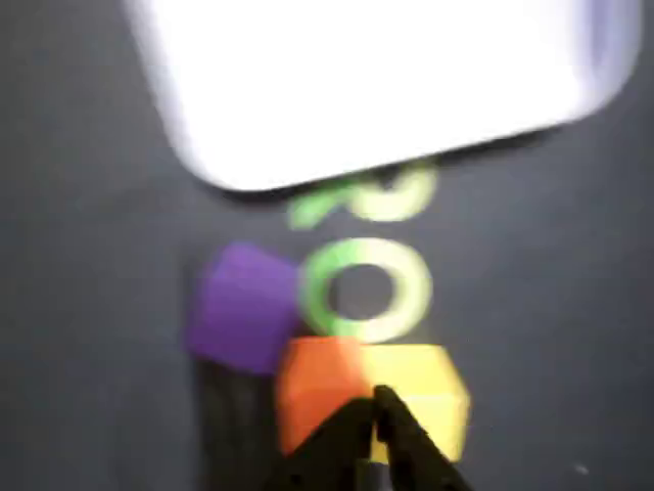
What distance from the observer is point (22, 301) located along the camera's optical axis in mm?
127

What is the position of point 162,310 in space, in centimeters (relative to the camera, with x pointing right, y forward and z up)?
(-5.8, 12.7, -2.1)

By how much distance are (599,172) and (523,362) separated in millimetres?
69

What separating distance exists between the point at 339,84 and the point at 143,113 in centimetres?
5.9

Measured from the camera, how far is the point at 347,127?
4.22 inches

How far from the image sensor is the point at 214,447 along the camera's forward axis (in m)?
0.152

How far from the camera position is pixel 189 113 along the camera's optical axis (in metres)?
0.107

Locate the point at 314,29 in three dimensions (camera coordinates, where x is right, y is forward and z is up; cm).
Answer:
(-0.3, 10.1, 6.3)

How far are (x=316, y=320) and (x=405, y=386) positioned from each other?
37 mm

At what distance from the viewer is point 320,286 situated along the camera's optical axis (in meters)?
0.123

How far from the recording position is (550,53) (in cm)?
10.1

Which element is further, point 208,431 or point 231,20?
point 208,431

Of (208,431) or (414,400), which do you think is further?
(208,431)

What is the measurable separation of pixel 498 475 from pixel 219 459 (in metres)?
0.118

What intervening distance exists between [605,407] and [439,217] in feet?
0.338

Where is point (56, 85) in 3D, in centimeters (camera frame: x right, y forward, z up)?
(-8.0, 10.4, 4.9)

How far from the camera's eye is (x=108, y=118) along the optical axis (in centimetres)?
10.7

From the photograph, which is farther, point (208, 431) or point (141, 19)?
point (208, 431)

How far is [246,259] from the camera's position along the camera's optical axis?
0.390 feet

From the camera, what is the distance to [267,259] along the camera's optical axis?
0.391ft

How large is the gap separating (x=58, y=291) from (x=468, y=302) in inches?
5.64
